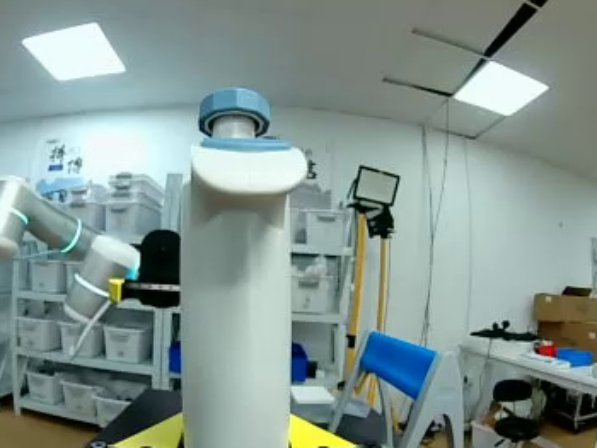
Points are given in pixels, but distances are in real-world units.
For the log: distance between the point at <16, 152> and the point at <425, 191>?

approximately 3.79 m

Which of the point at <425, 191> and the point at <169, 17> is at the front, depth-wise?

the point at <169, 17>

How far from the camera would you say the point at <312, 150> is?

approximately 2.95 m

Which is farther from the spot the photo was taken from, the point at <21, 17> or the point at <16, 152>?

the point at <16, 152>

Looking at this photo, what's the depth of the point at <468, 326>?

approximately 2.86 m

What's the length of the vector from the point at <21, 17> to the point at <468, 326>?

approximately 4.07 m

